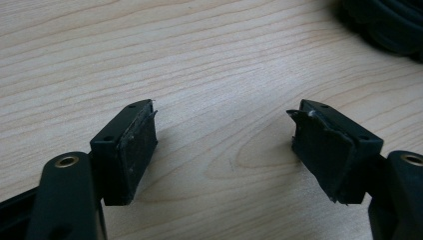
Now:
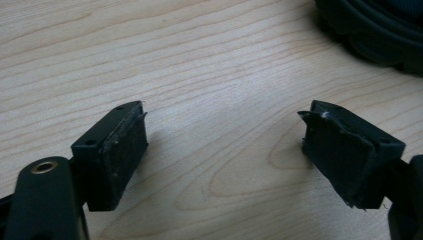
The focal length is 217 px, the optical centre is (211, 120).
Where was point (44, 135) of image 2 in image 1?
[81, 108]
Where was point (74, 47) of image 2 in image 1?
[106, 29]
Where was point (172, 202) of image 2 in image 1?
[202, 171]
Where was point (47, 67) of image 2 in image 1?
[81, 47]
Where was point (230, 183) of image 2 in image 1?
[256, 156]
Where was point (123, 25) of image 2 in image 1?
[151, 10]
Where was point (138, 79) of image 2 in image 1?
[167, 60]
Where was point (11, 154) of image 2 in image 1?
[52, 124]
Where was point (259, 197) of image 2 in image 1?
[283, 169]
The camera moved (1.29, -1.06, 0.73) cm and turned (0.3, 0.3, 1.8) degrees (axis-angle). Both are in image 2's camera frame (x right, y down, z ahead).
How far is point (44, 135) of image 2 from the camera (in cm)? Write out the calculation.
Match in image 1: (81, 108)
Lens distortion: small
Without the rotation = (81, 108) rotated by (-0.3, -0.3, -1.8) degrees = (79, 113)
Disparity in x = 79 − 44 = 35 px
Pixels from centre = 79 − 211 = -132 px
Depth = (focal length × move right − pixels from centre × move ahead) ÷ disparity = (217 × 1.29 − (-132) × 0.73) ÷ 35 = (279.93 − (-96.36)) ÷ 35 = 376.29 ÷ 35 = 10.8 cm
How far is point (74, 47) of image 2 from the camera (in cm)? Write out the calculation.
Match in image 1: (106, 29)
Lens distortion: small
Without the rotation = (106, 29) rotated by (-0.3, -0.3, -1.8) degrees = (102, 33)
Disparity in x = 102 − 74 = 28 px
Pixels from centre = 102 − 211 = -109 px
Depth = (focal length × move right − pixels from centre × move ahead) ÷ disparity = (217 × 1.29 − (-109) × 0.73) ÷ 28 = (279.93 − (-79.57)) ÷ 28 = 359.5 ÷ 28 = 12.8 cm
